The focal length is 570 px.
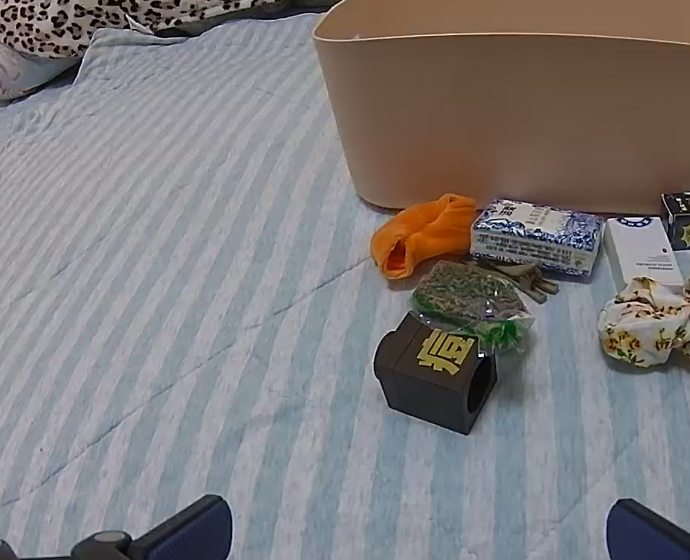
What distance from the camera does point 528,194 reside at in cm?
31.2

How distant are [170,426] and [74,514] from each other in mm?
64

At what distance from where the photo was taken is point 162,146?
0.501 m

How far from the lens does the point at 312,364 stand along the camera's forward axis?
26.7 centimetres

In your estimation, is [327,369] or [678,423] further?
[327,369]

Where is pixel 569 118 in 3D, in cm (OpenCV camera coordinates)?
(11.2, -8.7, 27.2)

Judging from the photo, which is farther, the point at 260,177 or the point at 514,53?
the point at 260,177

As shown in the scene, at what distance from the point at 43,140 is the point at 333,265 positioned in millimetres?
483

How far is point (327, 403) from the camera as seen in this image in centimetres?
24.8

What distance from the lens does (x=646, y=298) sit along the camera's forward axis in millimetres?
232

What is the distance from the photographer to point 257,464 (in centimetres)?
23.0

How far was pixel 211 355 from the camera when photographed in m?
0.286

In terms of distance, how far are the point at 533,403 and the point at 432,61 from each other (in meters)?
0.172

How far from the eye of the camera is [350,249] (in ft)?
1.084

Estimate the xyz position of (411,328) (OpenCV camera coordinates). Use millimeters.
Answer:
(27, 20, 233)

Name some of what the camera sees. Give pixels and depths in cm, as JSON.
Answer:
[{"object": "orange cloth", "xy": [420, 233], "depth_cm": 29.5}, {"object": "blue-patterned box", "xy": [536, 238], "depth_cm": 26.9}, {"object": "floral scrunchie", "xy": [685, 324], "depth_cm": 20.5}, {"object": "beige bin", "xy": [565, 120], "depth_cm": 27.3}, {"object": "white box", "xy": [641, 248], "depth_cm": 26.1}, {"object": "green packet", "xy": [469, 302], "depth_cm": 23.4}]

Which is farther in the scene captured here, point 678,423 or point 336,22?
point 336,22

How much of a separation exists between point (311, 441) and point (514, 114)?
7.48 inches
